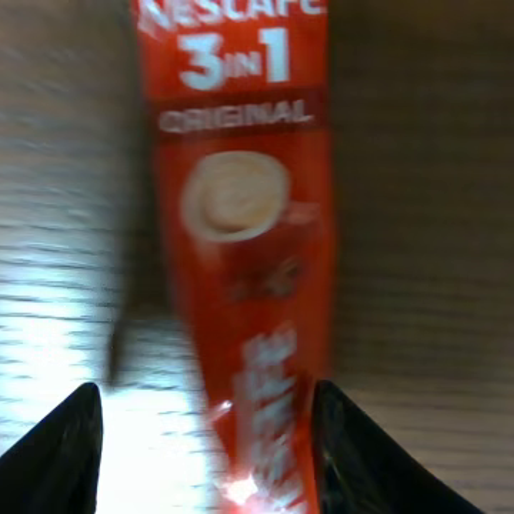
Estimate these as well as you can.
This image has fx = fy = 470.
Measured from the fingertips in the gripper frame, the long red packet @ (x=232, y=50) lies 0.005 metres to the right, 0.070 metres up and 0.009 metres forward.
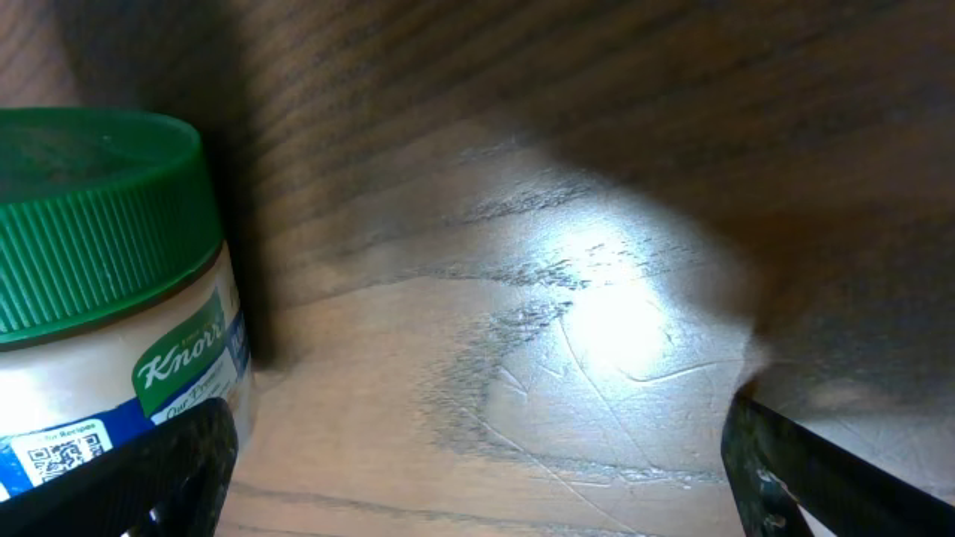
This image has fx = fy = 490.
Measured from the fingertips in the gripper frame, the round green-lidded jar @ (x=124, y=348) lies 0.061 metres to the left, 0.023 metres up and 0.001 metres back.
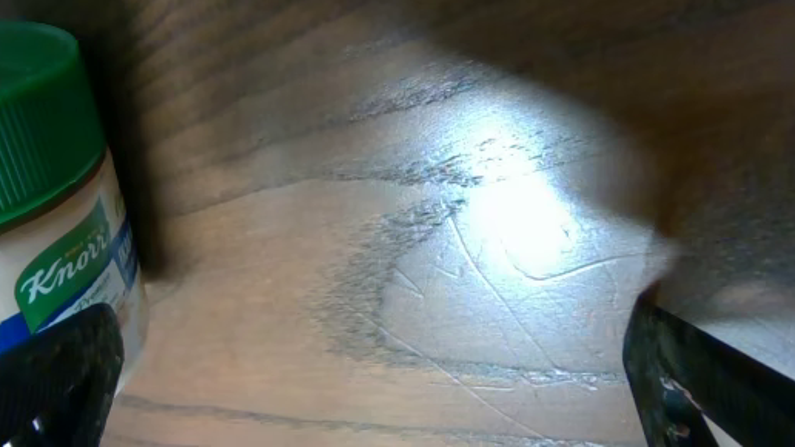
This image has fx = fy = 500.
Measured from the fingertips in the gripper frame, the round green-lidded jar @ (x=6, y=252) lies 0.062 metres to the left, 0.022 metres up and 0.001 metres back.
